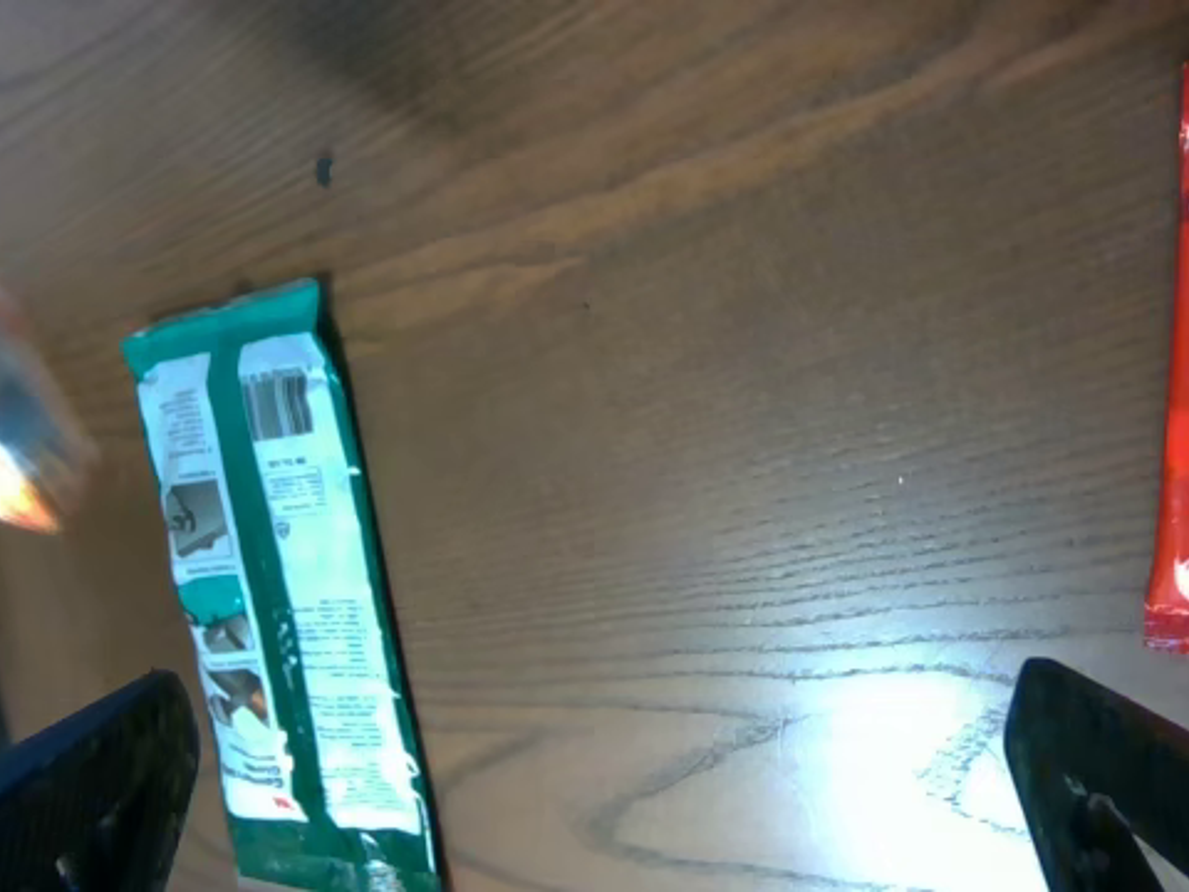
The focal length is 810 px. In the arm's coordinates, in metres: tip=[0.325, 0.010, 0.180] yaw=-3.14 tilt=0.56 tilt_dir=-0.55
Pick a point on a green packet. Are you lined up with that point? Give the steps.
Green packet: at (251, 432)
Spot straight below the gripper: (868, 477)
Gap right in the image ≈ -0.275 m
Gap up in the image ≈ -0.003 m
Image right, in the arm's axes = (cos(yaw), sin(yaw)) = (cos(-3.14), sin(-3.14)) = (-1.000, -0.002)
Image up, in the arm's axes = (-sin(yaw), cos(yaw)) = (0.002, -1.000)
Move = gap right * image right + gap up * image up = -0.275 * (-1.000, -0.002) + (-0.003) * (0.002, -1.000) = (0.275, 0.004) m
Goal = tip + move = (0.325, 0.010) + (0.275, 0.004) = (0.600, 0.014) m
Length of the move = sqrt(0.275^2 + 0.004^2) = 0.275 m
Lined up (within 0.02 m)? 0.275 >= 0.02, so no
